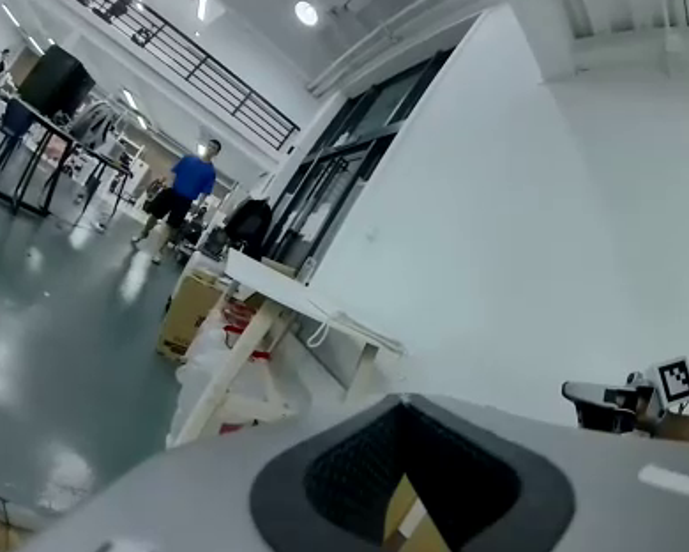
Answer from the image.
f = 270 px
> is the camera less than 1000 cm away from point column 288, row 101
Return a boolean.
true
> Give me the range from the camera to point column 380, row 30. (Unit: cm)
386.2 cm
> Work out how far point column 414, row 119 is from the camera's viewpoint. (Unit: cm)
205.8 cm
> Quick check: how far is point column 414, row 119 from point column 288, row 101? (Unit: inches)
239.7 in
